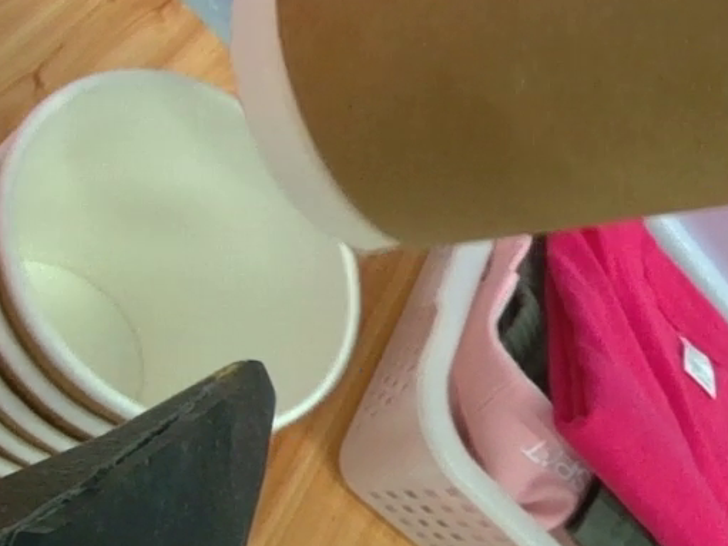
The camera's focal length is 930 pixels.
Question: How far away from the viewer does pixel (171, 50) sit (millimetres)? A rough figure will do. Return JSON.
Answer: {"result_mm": 473}

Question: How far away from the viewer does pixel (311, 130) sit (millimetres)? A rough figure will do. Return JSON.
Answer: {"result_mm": 161}

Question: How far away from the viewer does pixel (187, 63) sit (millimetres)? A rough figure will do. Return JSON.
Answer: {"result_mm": 477}

